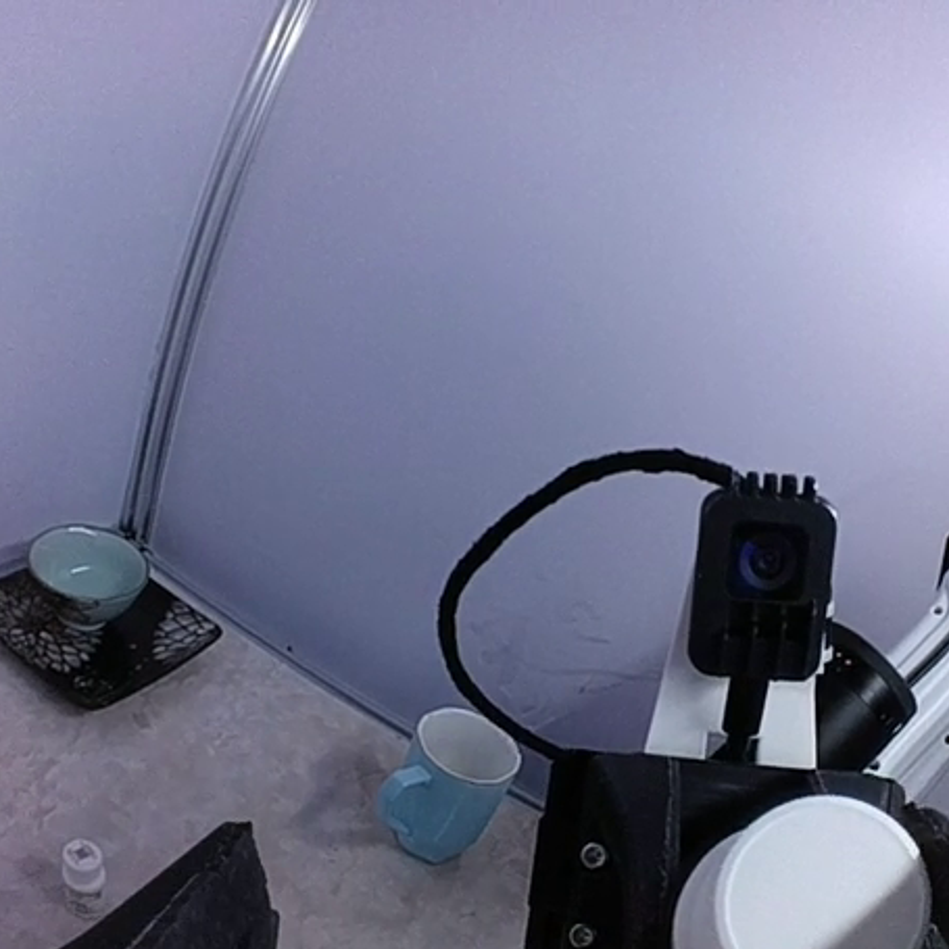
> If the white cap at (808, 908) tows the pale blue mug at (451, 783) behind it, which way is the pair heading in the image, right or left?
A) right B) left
A
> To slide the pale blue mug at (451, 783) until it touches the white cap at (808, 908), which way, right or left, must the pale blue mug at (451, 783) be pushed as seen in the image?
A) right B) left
A
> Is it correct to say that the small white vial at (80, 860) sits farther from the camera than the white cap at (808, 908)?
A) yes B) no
A
